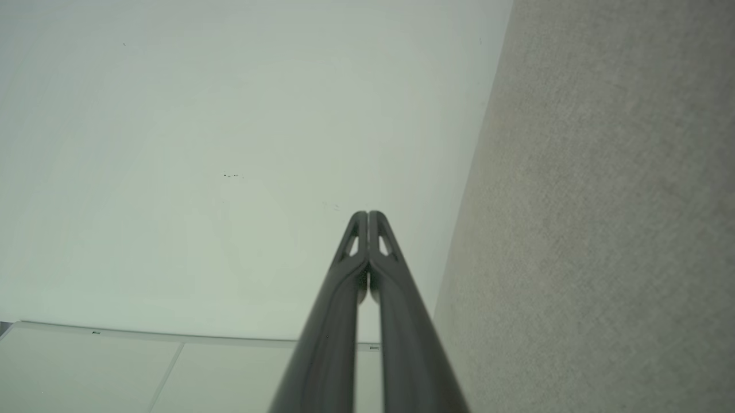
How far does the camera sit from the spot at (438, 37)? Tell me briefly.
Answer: Approximately 48.0 cm.
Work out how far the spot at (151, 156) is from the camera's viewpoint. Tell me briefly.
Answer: Maybe 60.9 cm.
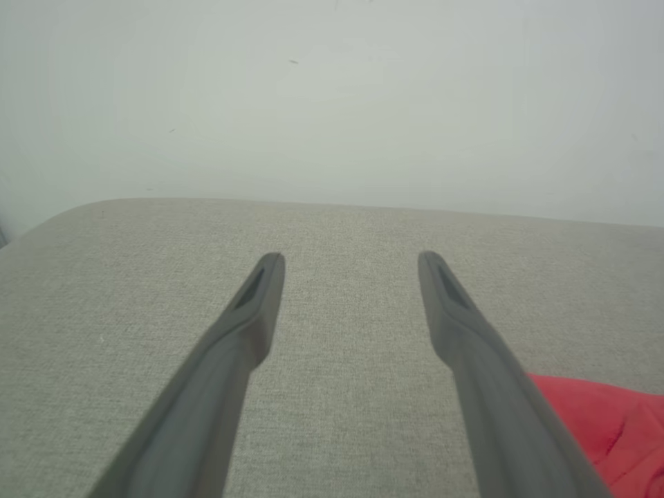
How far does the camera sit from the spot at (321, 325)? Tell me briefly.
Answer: Approximately 26.0 cm.
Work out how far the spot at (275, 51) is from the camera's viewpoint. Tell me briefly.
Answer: Maybe 51.2 cm.
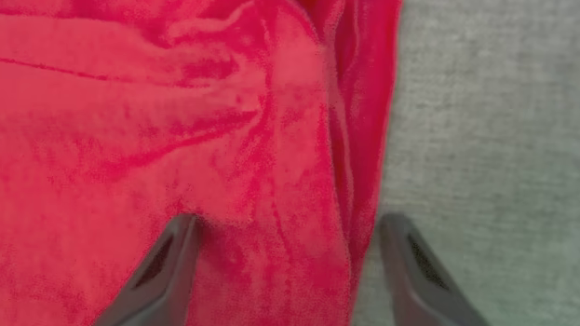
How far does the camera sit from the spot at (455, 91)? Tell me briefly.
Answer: Approximately 9.9 cm.
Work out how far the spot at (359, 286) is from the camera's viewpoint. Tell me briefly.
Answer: Maybe 10.1 cm.
